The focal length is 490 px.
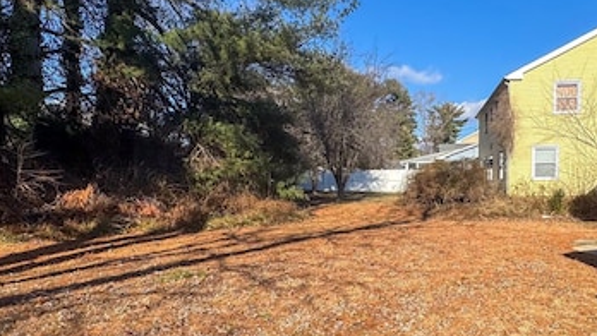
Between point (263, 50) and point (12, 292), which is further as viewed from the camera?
point (263, 50)

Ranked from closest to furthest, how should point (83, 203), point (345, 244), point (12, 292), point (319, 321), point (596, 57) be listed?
point (319, 321) < point (12, 292) < point (345, 244) < point (83, 203) < point (596, 57)

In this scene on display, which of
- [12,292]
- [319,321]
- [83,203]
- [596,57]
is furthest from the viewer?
[596,57]

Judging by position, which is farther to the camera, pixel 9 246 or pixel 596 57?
pixel 596 57

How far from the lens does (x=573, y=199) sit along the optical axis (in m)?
13.3

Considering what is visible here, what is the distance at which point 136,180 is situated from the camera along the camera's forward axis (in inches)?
530

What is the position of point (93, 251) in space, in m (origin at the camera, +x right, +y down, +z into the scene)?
(-3.64, 1.57, 9.49)

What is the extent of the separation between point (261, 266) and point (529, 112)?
1258cm

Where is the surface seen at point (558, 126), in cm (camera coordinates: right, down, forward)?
(879, -145, 1539)

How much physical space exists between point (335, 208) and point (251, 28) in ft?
25.7

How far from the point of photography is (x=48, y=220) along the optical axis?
38.7 feet

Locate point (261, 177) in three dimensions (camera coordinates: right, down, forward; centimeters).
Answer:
(-92, 30, 1378)

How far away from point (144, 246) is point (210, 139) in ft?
13.5

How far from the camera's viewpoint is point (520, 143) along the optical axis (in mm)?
15739

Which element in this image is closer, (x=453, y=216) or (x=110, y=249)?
(x=110, y=249)

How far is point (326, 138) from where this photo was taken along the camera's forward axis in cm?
2320

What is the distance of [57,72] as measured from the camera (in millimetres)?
13460

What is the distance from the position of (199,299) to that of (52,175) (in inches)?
352

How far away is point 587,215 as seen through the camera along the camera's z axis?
1258cm

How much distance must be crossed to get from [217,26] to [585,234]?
386 inches

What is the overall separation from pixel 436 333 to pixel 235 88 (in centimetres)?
1085

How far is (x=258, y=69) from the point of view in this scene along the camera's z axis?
549 inches

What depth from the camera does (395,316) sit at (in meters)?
4.18
